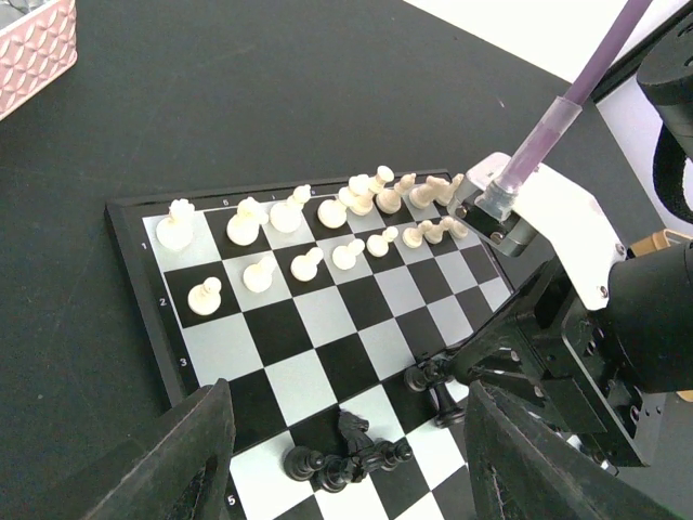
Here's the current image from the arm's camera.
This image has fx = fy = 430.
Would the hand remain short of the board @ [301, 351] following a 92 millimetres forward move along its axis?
Yes
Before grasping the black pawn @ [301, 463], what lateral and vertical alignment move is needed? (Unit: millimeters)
Left 23 millimetres, then down 98 millimetres
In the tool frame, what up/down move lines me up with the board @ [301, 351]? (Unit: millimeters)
Down 72 millimetres
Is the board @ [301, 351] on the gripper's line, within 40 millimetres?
No
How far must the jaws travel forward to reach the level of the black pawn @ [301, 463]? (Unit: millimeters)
~65 millimetres
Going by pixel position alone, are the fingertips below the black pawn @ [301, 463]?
No
